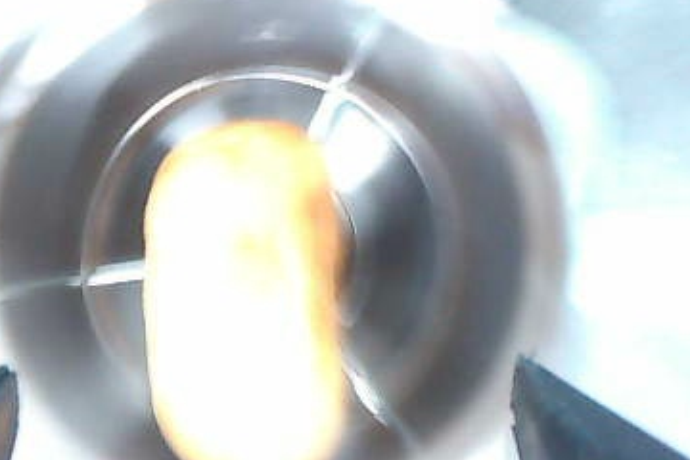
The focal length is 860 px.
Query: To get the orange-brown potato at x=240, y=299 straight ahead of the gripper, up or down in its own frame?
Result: Move the gripper down.
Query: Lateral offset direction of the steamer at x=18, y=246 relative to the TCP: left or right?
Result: Hmm, left.
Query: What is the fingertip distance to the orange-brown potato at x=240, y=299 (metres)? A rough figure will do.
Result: The gap is 0.09 m.
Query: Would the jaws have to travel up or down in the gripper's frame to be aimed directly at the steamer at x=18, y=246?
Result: Move the gripper down.
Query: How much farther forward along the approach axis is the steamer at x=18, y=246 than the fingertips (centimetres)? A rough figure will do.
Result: 11 cm ahead.
